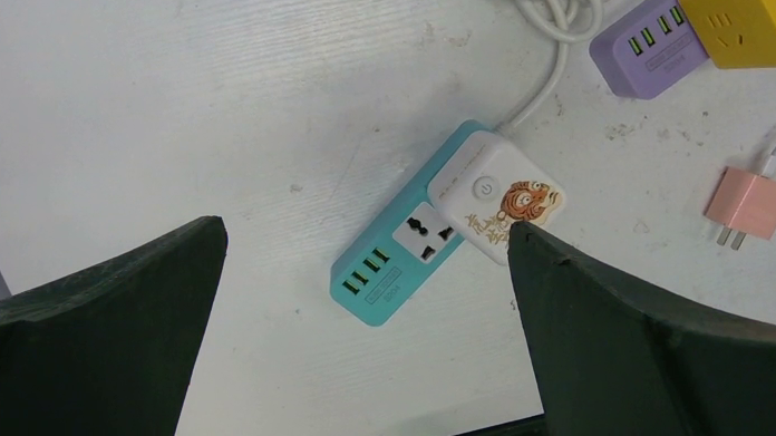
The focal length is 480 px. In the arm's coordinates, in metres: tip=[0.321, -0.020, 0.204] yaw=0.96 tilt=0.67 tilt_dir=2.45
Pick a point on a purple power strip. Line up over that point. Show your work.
Purple power strip: at (649, 50)
Going straight down, the gripper lands at: (360, 136)
Offset right in the image ~ 0.186 m
Offset up in the image ~ 0.060 m
Image right, in the arm's axes = (cos(yaw), sin(yaw)) = (cos(0.96), sin(0.96)) = (0.574, 0.819)
Image up, in the arm's axes = (-sin(yaw), cos(yaw)) = (-0.819, 0.574)
Move = offset right * image right + offset up * image up = 0.186 * (0.574, 0.819) + 0.060 * (-0.819, 0.574) = (0.058, 0.187) m
Target = tip + move = (0.321, -0.020) + (0.058, 0.187) = (0.379, 0.167) m
Distance to move = sqrt(0.058**2 + 0.187**2) = 0.196 m
Lined up before the move (within 0.02 m)? 0.196 >= 0.02, so no
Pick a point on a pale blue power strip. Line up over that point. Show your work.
Pale blue power strip: at (379, 273)
Going straight down, the gripper lands at: (360, 136)
Offset right in the image ~ 0.013 m
Offset up in the image ~ -0.091 m
Image right, in the arm's axes = (cos(yaw), sin(yaw)) = (cos(0.96), sin(0.96)) = (0.574, 0.819)
Image up, in the arm's axes = (-sin(yaw), cos(yaw)) = (-0.819, 0.574)
Move = offset right * image right + offset up * image up = 0.013 * (0.574, 0.819) + (-0.091) * (-0.819, 0.574) = (0.082, -0.042) m
Target = tip + move = (0.321, -0.020) + (0.082, -0.042) = (0.403, -0.062) m
Distance to move = sqrt(0.082**2 + (-0.042)**2) = 0.092 m
Lined up before the move (within 0.02 m)? 0.092 >= 0.02, so no
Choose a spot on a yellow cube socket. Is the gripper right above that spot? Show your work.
Yellow cube socket: at (767, 6)
Going straight down, the gripper lands at: (360, 136)
Offset right in the image ~ 0.209 m
Offset up in the image ~ 0.080 m
Image right, in the arm's axes = (cos(yaw), sin(yaw)) = (cos(0.96), sin(0.96)) = (0.574, 0.819)
Image up, in the arm's axes = (-sin(yaw), cos(yaw)) = (-0.819, 0.574)
Move = offset right * image right + offset up * image up = 0.209 * (0.574, 0.819) + 0.080 * (-0.819, 0.574) = (0.054, 0.217) m
Target = tip + move = (0.321, -0.020) + (0.054, 0.217) = (0.375, 0.197) m
Distance to move = sqrt(0.054**2 + 0.217**2) = 0.224 m
Lined up (within 0.02 m)? 0.224 >= 0.02, so no
